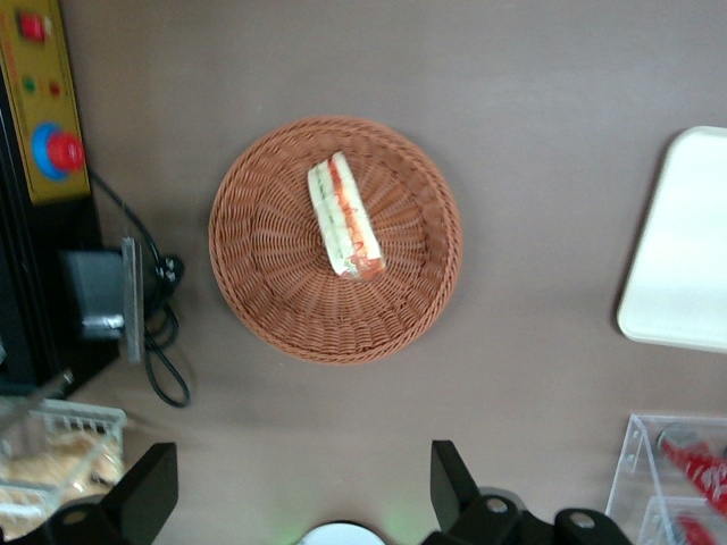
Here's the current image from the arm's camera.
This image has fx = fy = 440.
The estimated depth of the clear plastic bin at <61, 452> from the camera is 23.9 inches.
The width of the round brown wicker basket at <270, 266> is 11.4 inches.
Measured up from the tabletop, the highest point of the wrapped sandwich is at 4.6 inches.
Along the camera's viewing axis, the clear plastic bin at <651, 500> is 23.9 inches out.
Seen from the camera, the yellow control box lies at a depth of 17.7 inches.
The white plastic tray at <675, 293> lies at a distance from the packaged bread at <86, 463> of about 31.4 inches.
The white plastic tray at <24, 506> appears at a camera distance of 21.6 inches.
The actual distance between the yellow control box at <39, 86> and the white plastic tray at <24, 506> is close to 19.6 inches.
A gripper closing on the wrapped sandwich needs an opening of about 2.0 inches.
